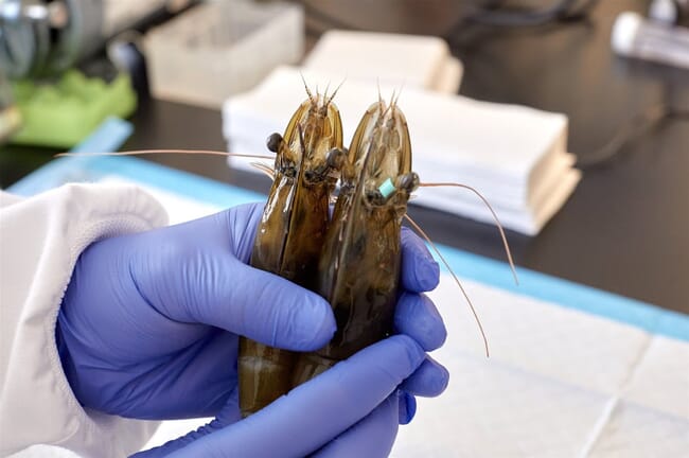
sensor-to-shrimp @ (292, 230) distance ... 459 mm
the shrimp @ (292, 230) width across ... 23 mm
Distance (the shrimp @ (292, 230), the folded paper towel @ (439, 143)) ... 207 mm
depth at the folded paper towel @ (439, 143) ... 651 mm
